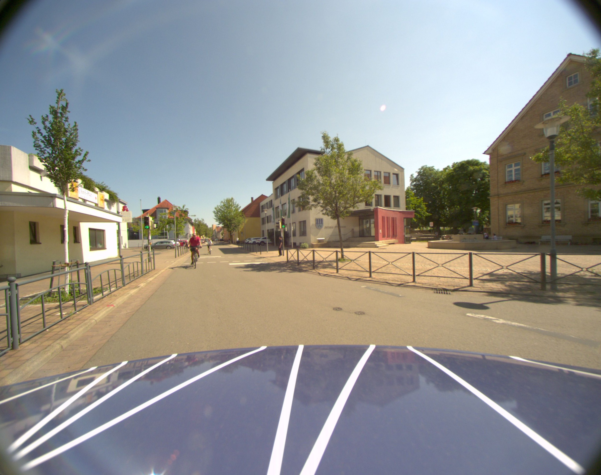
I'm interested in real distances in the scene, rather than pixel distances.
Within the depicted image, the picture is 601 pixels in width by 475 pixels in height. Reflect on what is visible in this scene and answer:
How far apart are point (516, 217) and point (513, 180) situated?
3.66 meters

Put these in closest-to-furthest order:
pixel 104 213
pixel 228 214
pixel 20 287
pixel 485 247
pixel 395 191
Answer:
pixel 20 287, pixel 104 213, pixel 485 247, pixel 395 191, pixel 228 214

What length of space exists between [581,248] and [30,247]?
31.3m

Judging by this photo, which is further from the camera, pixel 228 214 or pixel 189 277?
pixel 228 214

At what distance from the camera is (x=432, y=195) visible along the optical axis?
41.6m

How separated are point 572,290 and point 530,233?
19.5 m

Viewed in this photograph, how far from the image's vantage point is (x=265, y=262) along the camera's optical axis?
14.9m

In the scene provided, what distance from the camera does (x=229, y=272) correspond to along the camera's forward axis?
10.6 meters

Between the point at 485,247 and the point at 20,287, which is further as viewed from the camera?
the point at 485,247

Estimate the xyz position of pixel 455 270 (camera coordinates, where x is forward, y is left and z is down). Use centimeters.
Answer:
(949, -692, 137)

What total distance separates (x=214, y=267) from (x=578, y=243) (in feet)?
92.3

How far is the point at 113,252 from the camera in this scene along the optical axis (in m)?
18.4

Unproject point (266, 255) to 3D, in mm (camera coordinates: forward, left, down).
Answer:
(19437, 3193, 1449)

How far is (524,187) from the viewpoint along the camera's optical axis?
2007 cm

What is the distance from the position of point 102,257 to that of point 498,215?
36396 millimetres

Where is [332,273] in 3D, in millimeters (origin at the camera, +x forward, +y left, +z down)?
(9834, -1447, 1544)

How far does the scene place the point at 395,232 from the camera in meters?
27.2

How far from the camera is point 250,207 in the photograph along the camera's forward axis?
2244 inches

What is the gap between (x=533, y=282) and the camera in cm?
699

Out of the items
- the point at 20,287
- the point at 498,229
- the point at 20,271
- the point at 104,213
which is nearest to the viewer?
the point at 20,287

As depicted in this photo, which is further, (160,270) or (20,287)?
(160,270)

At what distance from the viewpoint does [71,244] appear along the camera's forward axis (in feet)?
40.0

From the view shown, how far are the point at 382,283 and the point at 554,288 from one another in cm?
434
